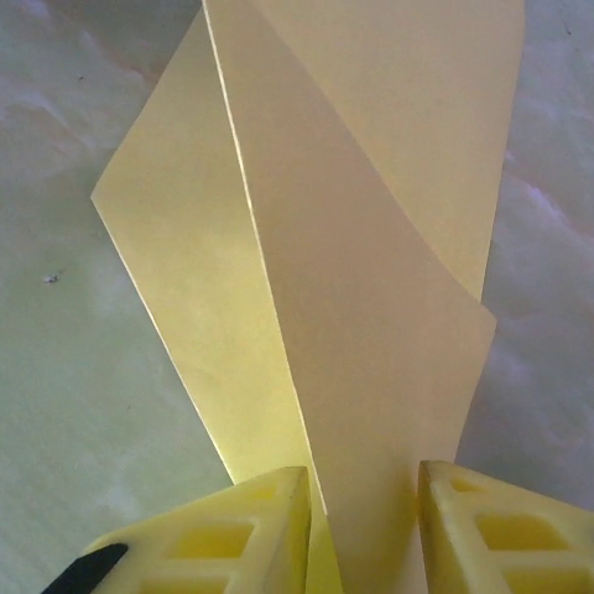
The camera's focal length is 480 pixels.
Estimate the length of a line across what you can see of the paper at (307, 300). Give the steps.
True size: about 6.8 cm
Opposite edges: (177, 368), (428, 238)
Size in the image = sqrt((428 - 177)^2 + (368 - 238)^2) = 283 px
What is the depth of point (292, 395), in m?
0.106
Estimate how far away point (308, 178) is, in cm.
11.4
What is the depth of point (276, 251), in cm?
10.2
